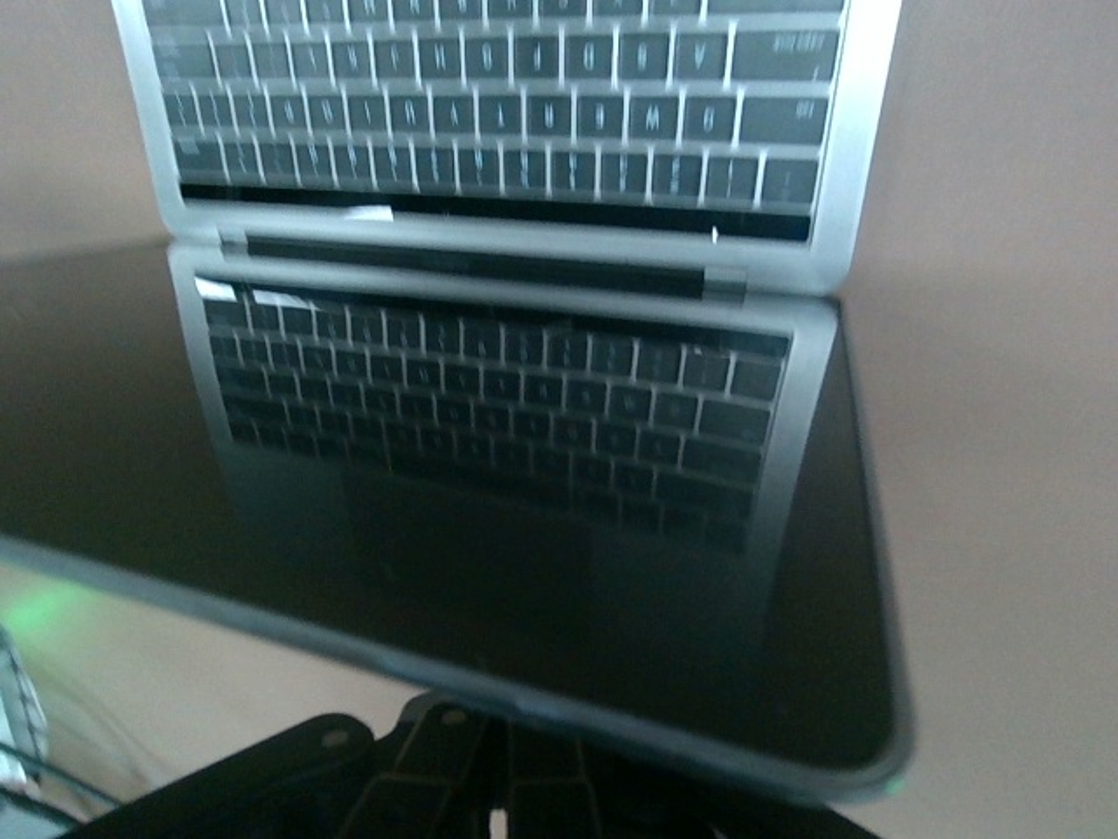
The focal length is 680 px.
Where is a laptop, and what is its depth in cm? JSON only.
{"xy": [510, 254], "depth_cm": 26.2}
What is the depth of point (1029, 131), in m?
0.202
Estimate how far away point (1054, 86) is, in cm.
19.6
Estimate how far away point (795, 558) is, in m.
0.153
